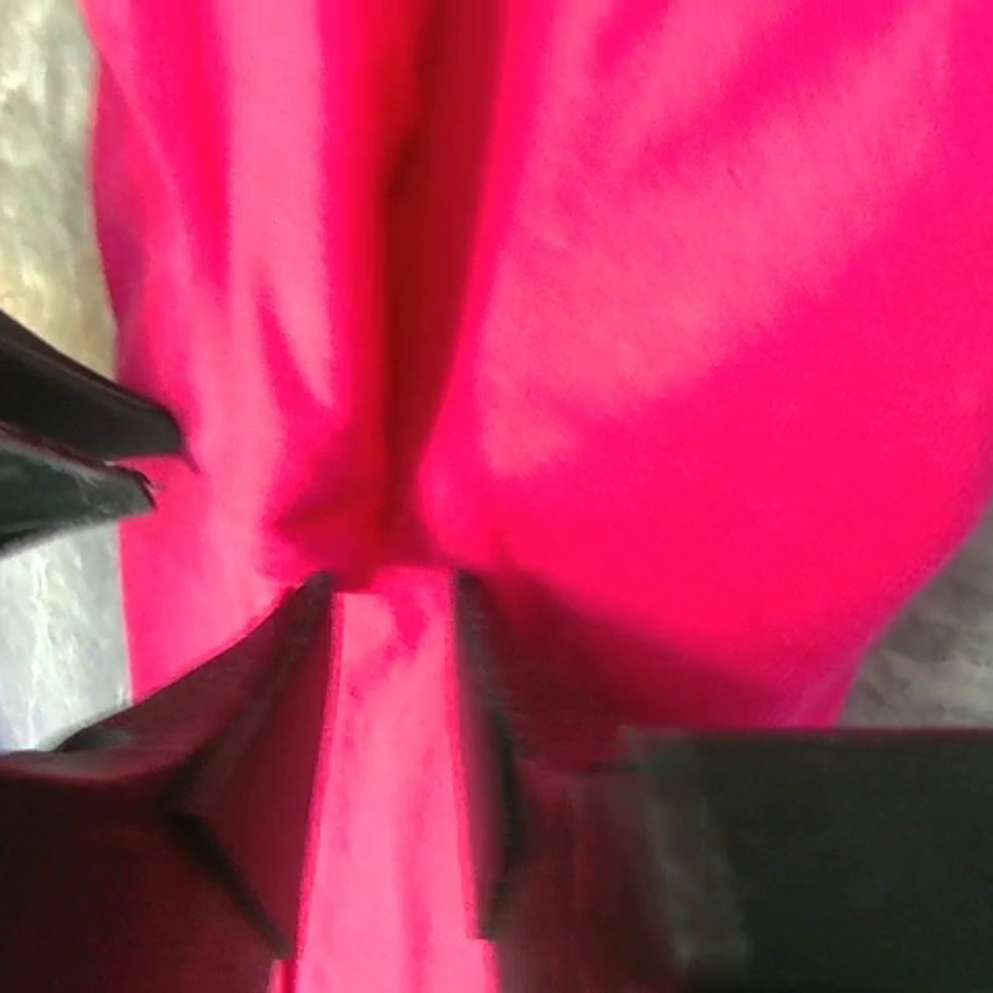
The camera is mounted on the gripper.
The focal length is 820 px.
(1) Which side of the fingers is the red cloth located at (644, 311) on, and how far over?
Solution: right: 1.3 inches
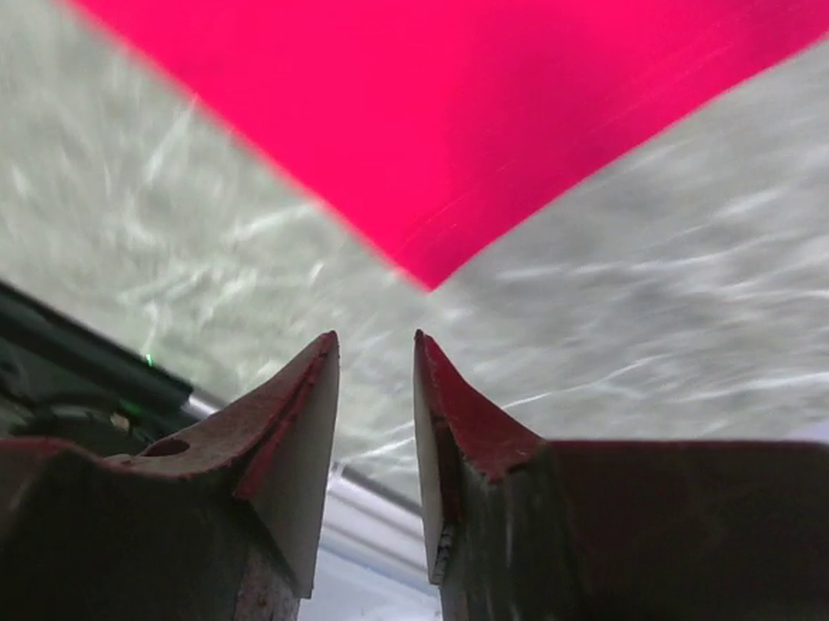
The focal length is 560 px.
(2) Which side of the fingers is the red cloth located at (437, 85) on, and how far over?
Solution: right: 0.7 inches
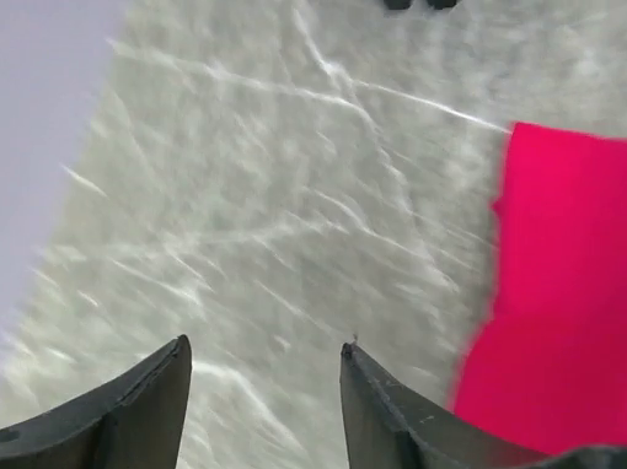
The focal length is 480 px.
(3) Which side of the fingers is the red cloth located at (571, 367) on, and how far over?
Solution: right: 6.2 inches
